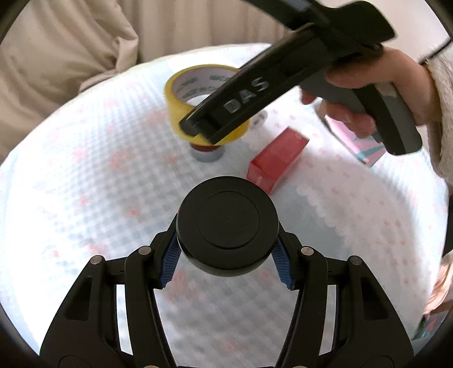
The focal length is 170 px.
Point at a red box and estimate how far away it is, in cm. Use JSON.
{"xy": [272, 162], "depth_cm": 21.5}
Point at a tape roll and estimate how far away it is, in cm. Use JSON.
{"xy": [189, 83], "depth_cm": 17.5}
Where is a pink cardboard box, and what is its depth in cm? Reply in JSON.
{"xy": [367, 150], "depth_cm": 25.5}
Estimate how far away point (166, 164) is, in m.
0.247
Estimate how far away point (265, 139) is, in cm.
29.0
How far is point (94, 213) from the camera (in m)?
0.192
